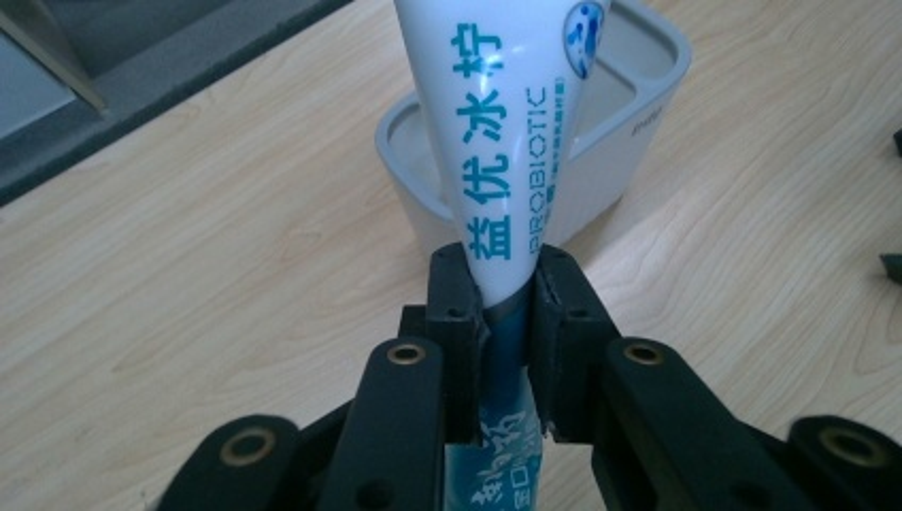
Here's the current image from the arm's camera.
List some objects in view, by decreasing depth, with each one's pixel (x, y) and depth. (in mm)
white plastic container: [641, 60], 238 mm
black plastic part: [571, 326], 94 mm
black plastic part: [843, 463], 66 mm
black plastic part: [388, 454], 65 mm
black plastic part: [694, 454], 64 mm

